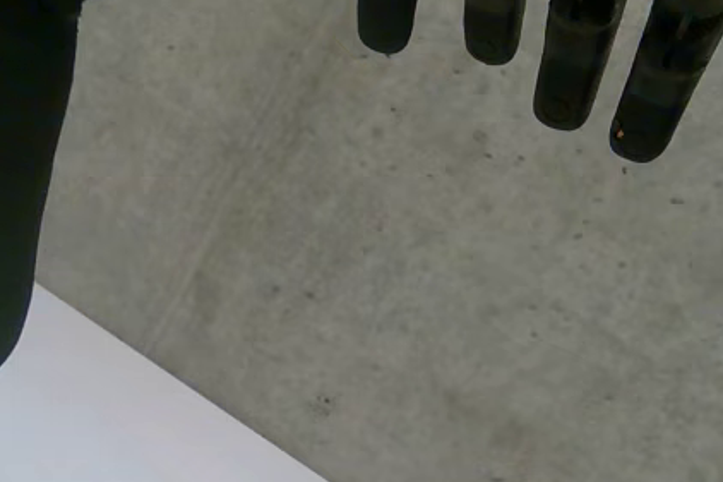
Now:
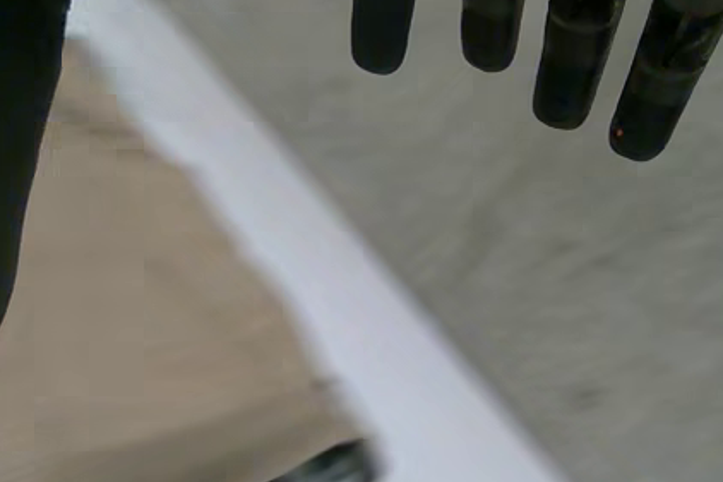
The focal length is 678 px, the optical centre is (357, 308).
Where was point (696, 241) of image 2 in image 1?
[368, 265]
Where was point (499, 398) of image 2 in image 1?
[258, 427]
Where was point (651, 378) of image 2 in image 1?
[366, 377]
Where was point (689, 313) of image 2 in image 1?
[378, 321]
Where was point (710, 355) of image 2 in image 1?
[401, 350]
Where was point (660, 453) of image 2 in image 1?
[388, 432]
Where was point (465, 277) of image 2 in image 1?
[201, 334]
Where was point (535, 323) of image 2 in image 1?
[269, 358]
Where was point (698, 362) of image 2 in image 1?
[394, 357]
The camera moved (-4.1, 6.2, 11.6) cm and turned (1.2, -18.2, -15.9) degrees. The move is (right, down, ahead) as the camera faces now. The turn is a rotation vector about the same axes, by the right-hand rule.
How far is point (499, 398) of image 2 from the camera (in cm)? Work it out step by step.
In image 1: (258, 427)
Lens distortion: small
Without the rotation = (258, 427) rotated by (-1.2, 18.2, 15.9) degrees = (441, 439)
Shift in x = 441 − 499 = -58 px
Pixels from centre = 441 − 357 = 84 px
Depth = (focal length × move right − pixels from centre × move ahead) / shift = (678 × (-4.1) − 84 × 11.6) / (-58) = (-2779.8 − 974.4) / (-58) = -3754.2 / (-58) = 64.7 cm
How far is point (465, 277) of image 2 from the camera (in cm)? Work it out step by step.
In image 1: (201, 334)
Lens distortion: small
Without the rotation = (201, 334) rotated by (-1.2, 18.2, 15.9) degrees = (413, 334)
Shift in y = 334 − 277 = 57 px
Pixels from centre = 334 − 308 = 26 px
Depth = (focal length × move down − pixels from centre × move ahead) / shift = (678 × 6.2 − 26 × 11.6) / 57 = (4203.6 − 301.6) / 57 = 3902 / 57 = 68.5 cm
